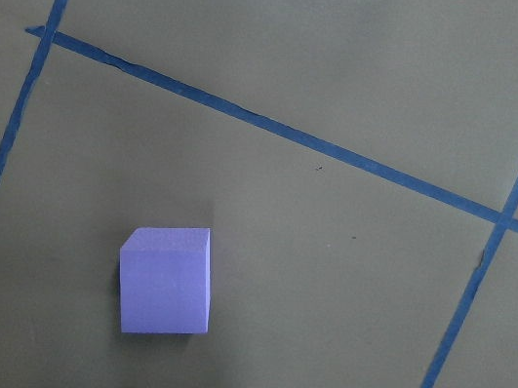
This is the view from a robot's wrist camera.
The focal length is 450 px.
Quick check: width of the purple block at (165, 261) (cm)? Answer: 6.1 centimeters
